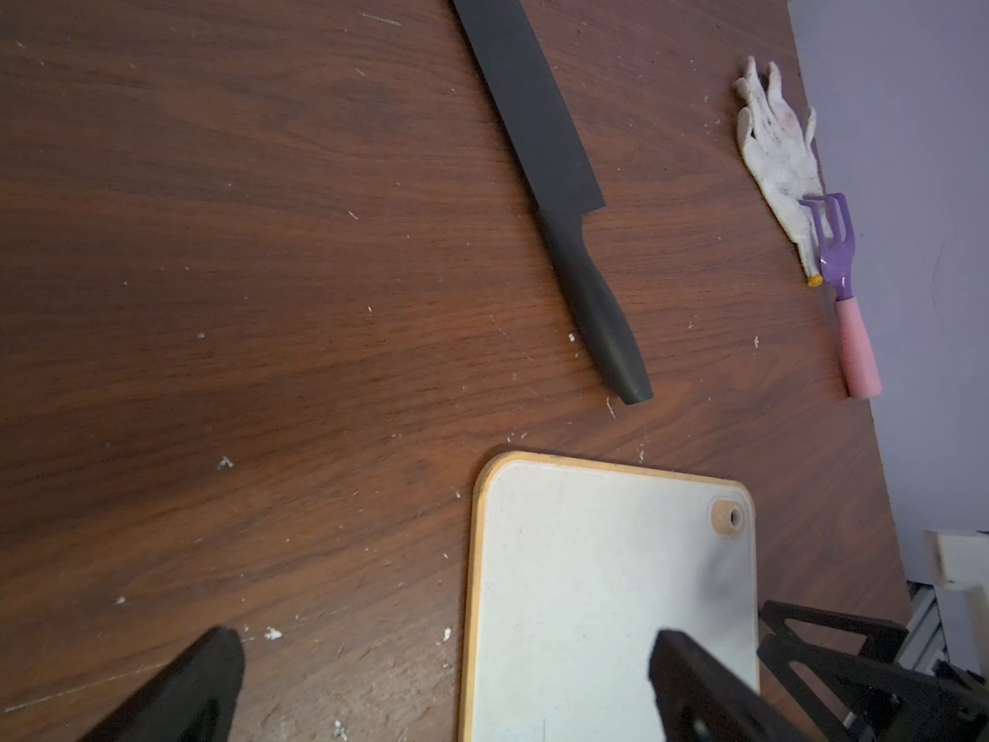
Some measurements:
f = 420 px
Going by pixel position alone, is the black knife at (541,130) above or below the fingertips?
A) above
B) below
A)
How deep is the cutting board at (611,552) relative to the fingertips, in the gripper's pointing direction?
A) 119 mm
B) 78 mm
A)
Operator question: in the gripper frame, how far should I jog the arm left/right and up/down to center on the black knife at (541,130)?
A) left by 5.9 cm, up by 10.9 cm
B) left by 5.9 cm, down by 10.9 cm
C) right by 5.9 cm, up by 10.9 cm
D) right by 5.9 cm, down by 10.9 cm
C)
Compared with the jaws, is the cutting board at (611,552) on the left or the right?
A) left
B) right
B)
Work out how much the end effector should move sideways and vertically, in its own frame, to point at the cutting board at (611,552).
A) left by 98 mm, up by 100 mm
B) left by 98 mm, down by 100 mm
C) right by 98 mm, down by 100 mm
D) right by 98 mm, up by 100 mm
C)
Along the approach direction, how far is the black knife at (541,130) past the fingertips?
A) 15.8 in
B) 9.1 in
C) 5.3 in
B)
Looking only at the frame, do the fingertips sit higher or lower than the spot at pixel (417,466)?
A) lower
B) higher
A)
